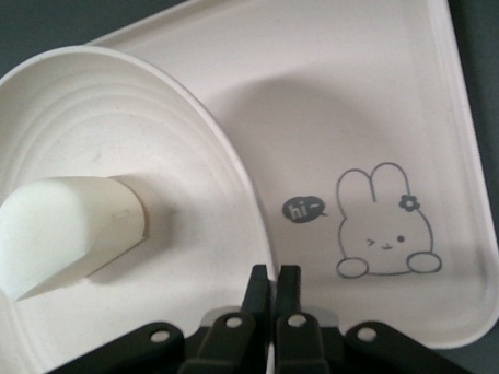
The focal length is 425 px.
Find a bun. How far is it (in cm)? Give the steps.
Pixel: (62, 233)
Opposite edges: (48, 178), (80, 278)
Size in the image = √((80 - 48)² + (278 - 178)²) = 105 px
Physical size ≈ 4.2 cm
Distance = focal length × physical size / size in the image = 425 × 4.2 / 105 = 17.0 cm
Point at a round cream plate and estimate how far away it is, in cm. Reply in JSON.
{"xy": [86, 113], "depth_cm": 18.8}
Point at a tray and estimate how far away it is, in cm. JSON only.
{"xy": [412, 80], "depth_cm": 21.9}
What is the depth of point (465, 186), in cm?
21.1
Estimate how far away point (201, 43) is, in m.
0.27
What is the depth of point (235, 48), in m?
0.26
